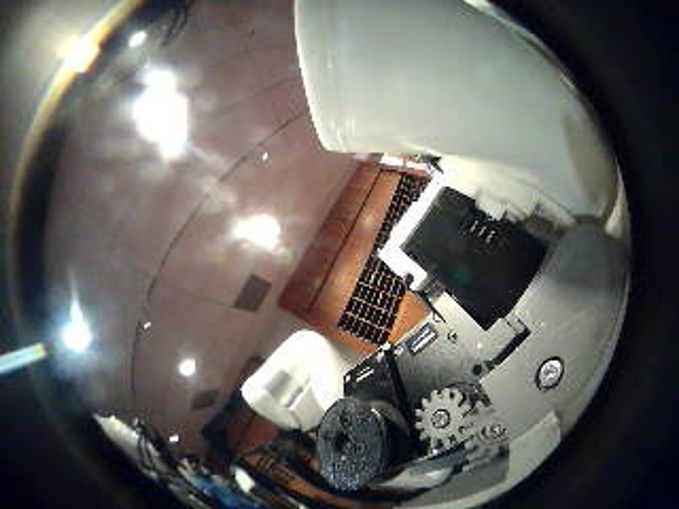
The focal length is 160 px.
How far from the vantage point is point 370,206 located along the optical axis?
349.0 centimetres

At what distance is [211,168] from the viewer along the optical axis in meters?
1.373

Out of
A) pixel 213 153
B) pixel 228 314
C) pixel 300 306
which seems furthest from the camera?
pixel 300 306

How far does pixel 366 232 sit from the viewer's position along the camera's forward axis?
3272 millimetres

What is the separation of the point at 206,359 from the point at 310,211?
130.55 inches

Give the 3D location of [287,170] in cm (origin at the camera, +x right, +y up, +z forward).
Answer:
(-75.2, 124.9, 230.6)

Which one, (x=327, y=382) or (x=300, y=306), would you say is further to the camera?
(x=300, y=306)

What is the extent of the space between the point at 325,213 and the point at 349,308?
206.8 centimetres

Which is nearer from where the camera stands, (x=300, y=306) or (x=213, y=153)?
(x=213, y=153)

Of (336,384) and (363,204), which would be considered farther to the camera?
(363,204)

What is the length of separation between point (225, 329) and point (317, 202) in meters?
2.872

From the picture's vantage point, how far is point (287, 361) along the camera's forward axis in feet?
0.743

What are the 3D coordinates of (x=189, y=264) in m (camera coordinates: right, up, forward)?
(-1.737, -0.158, 1.503)

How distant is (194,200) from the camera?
1.345m

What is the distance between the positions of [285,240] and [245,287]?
3.414ft

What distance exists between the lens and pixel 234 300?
7.245 feet

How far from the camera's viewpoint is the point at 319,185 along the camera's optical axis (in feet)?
10.005

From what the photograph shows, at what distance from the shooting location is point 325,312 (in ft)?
9.274

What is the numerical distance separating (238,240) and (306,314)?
69.66 inches

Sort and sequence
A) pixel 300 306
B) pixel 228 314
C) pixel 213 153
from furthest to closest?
pixel 300 306, pixel 228 314, pixel 213 153

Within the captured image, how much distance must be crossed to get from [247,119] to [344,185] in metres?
2.715

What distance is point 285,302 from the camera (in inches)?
119.50

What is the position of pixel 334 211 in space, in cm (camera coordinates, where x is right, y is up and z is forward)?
(-3.9, 91.0, 363.6)
